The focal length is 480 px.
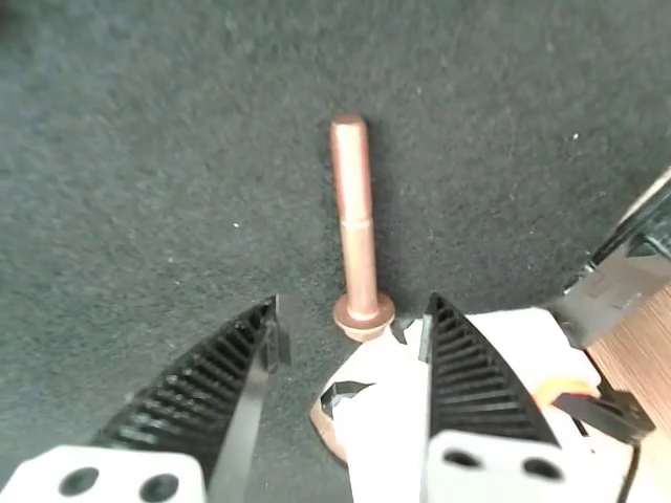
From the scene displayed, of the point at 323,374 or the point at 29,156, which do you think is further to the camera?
the point at 323,374

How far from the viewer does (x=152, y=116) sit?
0.12 meters

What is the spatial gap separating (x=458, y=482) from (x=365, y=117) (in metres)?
0.09

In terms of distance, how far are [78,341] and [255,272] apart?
6.8cm

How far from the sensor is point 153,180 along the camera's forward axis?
5.21 inches

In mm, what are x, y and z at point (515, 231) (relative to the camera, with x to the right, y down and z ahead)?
(63, -4, 160)

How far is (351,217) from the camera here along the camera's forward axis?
0.14m

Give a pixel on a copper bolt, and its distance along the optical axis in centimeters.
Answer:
[355,220], 14.2 centimeters

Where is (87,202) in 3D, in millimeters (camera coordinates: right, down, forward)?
(-67, -12, 134)

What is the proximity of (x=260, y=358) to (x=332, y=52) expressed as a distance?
0.08 meters

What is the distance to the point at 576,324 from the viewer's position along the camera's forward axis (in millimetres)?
192

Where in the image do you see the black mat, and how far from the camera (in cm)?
(158, 157), 12.9 cm

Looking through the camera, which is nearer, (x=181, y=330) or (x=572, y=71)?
(x=572, y=71)

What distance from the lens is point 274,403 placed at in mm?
202

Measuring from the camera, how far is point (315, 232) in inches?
5.95

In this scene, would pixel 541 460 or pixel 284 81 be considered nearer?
pixel 541 460

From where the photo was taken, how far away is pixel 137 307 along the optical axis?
15.9 cm

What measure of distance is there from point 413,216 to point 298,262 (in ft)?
0.13

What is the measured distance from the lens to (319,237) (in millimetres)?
153
